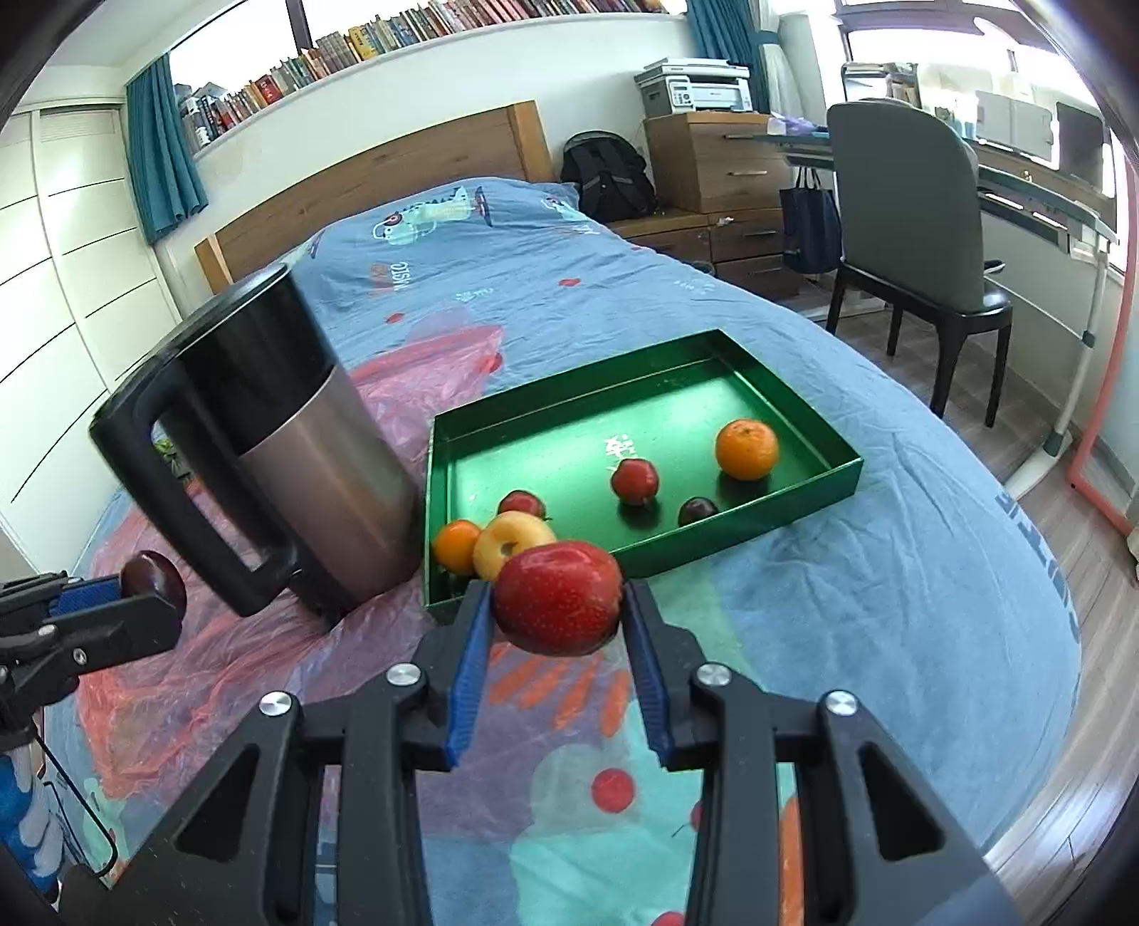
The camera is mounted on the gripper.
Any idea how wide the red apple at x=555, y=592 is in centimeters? 3.3 cm
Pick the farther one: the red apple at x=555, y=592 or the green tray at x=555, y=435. The green tray
